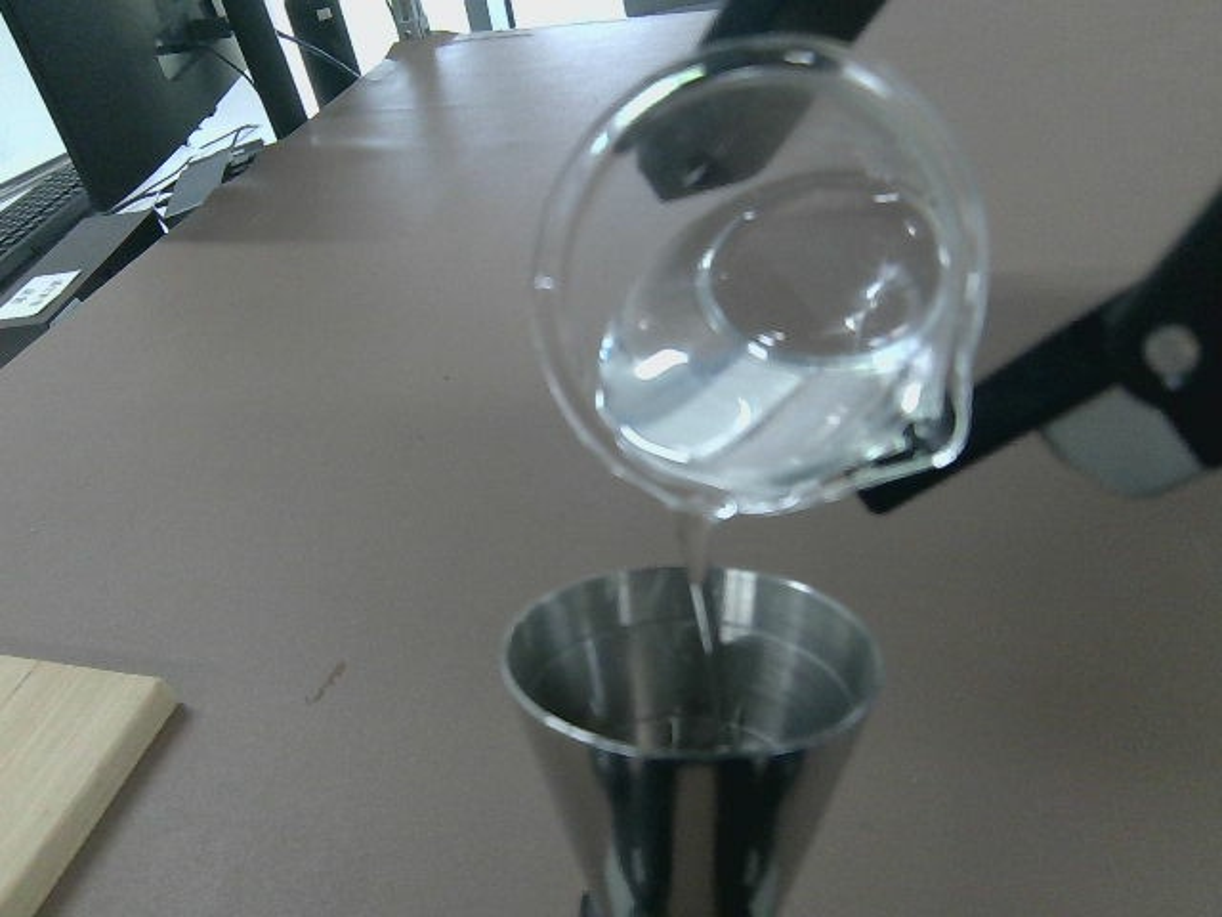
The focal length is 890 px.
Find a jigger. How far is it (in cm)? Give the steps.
Location: (694, 763)
Edge pixels: (531, 742), (852, 742)
Size in the image = 852 - 531 = 321 px
Actual size: about 3.7 cm
Distance = focal length * actual size / size in the image = 890 * 3.7 / 321 = 10.3 cm
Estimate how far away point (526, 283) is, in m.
0.614
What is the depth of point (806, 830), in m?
0.108
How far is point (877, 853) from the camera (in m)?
0.285
